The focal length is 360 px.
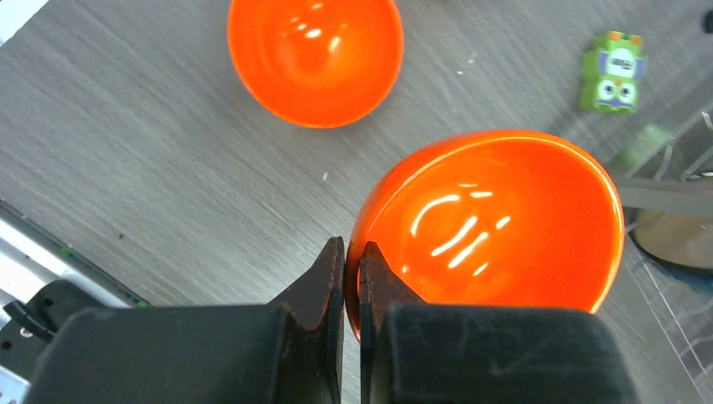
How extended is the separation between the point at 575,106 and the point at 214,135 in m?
0.33

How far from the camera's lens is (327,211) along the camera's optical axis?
30.6cm

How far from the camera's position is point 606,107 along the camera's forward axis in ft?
1.10

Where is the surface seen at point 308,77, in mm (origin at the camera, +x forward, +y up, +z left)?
(252, 88, 33)

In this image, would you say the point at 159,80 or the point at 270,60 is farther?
the point at 159,80

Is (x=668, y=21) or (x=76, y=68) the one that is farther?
(x=668, y=21)

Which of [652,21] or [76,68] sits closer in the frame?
[76,68]

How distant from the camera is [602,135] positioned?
0.36m

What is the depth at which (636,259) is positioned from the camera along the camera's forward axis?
15.19 inches

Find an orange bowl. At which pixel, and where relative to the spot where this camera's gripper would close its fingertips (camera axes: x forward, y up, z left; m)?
(496,227), offset (0.025, 0.007, -0.070)

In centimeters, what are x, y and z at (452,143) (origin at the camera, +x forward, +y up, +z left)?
(12.7, 2.1, -3.4)

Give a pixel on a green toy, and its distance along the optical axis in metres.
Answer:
[611,71], 0.330 metres

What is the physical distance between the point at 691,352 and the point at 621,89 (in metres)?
0.33

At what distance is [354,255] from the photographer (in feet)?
0.39

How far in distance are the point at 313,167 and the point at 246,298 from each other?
0.12m

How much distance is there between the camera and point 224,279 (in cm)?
29.4

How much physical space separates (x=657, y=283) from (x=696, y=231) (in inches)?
5.29

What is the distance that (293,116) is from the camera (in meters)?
0.24

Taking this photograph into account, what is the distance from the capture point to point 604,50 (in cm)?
32.6
